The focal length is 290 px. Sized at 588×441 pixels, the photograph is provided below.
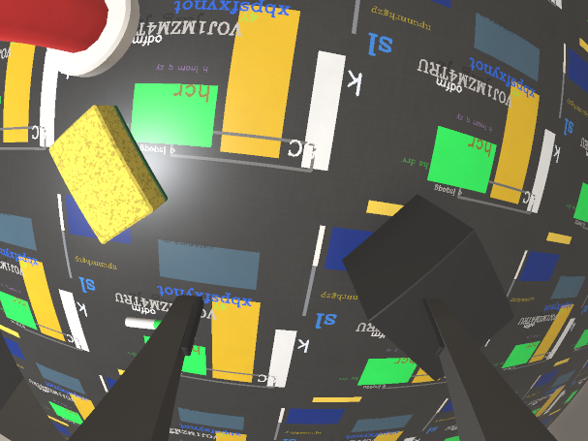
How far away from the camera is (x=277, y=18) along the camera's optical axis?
0.186 m

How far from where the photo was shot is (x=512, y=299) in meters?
0.291

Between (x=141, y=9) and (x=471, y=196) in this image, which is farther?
(x=471, y=196)

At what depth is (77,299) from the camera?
257mm

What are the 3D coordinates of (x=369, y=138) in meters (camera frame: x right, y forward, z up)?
(0.060, 0.221, 0.065)

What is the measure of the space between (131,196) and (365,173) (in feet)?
0.594

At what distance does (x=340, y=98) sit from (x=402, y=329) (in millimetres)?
172

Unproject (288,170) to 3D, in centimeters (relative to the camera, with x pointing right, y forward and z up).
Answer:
(-0.4, 22.6, 3.9)

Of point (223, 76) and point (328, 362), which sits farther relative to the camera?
point (328, 362)

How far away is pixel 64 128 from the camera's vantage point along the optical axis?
0.198 meters

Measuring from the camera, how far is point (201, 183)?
22.5 centimetres

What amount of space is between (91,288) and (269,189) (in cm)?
21.7

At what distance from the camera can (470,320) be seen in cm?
18.1

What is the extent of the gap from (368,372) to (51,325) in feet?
1.322

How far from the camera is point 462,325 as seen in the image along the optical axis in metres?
0.182

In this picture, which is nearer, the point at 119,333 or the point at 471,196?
the point at 471,196

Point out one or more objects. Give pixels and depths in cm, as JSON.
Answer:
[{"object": "battery", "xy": [142, 323], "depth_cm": 25.8}, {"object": "box", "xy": [426, 268], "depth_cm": 16.7}, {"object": "sponge", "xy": [107, 172], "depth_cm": 18.2}]

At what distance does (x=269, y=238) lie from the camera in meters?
0.244
